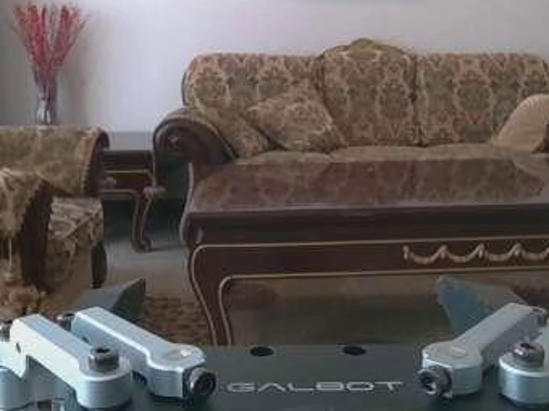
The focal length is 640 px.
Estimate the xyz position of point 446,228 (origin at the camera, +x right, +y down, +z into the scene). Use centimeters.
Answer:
(48.8, 6.1, 183.3)

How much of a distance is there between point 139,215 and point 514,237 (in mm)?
1770

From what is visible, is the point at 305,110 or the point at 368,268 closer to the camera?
the point at 368,268

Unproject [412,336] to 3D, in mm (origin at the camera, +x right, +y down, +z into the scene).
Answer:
(458, 430, 2170)

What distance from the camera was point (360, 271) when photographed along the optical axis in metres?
1.854

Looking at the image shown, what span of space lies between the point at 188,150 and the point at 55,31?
1282mm

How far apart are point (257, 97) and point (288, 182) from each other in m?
1.378

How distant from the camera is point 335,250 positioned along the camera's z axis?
1.829 meters

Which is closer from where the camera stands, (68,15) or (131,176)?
(131,176)

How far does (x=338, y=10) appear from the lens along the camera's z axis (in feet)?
12.111

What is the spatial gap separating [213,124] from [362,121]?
933 millimetres

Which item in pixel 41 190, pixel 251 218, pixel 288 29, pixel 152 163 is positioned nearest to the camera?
pixel 41 190

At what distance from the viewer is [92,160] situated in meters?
2.324

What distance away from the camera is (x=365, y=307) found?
2422 mm

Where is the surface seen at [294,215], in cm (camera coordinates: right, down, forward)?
(5.5, 2.4, 176.7)

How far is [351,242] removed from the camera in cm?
182.6

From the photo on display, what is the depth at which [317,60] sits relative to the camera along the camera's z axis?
3.505 meters

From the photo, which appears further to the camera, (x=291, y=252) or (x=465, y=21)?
(x=465, y=21)

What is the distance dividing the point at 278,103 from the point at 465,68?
1.088 meters

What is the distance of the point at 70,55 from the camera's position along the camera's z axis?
3643 mm

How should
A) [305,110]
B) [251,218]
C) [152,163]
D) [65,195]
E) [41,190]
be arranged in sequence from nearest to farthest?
[41,190] < [251,218] < [65,195] < [152,163] < [305,110]

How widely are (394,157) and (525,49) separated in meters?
1.270

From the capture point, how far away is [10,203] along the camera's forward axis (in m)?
1.432
